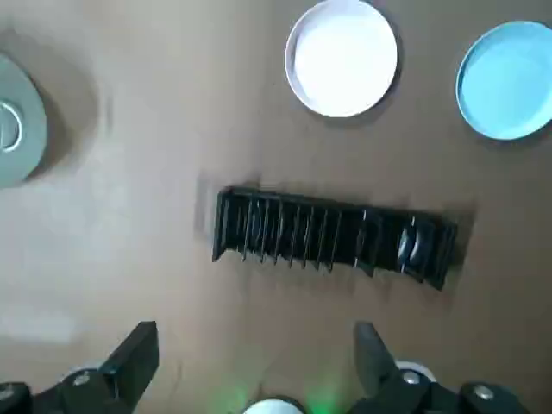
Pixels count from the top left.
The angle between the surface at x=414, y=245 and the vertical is 62°.
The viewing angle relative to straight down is 11°.
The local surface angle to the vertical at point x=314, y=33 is 88°.
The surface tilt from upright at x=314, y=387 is 90°.
